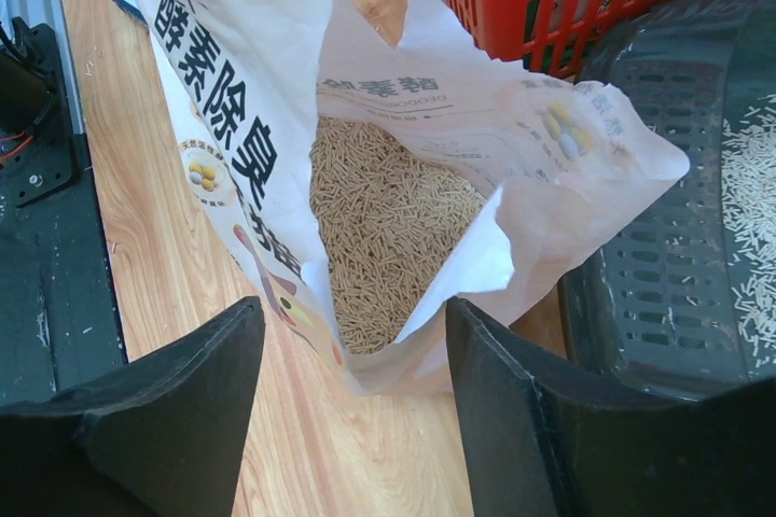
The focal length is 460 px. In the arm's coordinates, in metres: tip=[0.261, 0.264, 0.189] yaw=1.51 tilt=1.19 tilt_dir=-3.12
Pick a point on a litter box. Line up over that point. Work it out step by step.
Litter box: at (708, 61)
Where the gripper would land: (400, 359)
Error right in the picture ≈ 0.178 m
Error up in the picture ≈ 0.141 m
Picture right, in the arm's axes = (cos(yaw), sin(yaw)) = (cos(1.51), sin(1.51)) = (0.061, 0.998)
Picture up, in the arm's axes = (-sin(yaw), cos(yaw)) = (-0.998, 0.061)
Move = error right × picture right + error up × picture up = 0.178 × (0.061, 0.998) + 0.141 × (-0.998, 0.061) = (-0.130, 0.186) m
Goal = tip + move = (0.261, 0.264) + (-0.130, 0.186) = (0.131, 0.450) m
Distance to move = √((-0.130)² + 0.186²) = 0.227 m
Lined up before the move (within 0.02 m)? 0.227 ≥ 0.02, so no
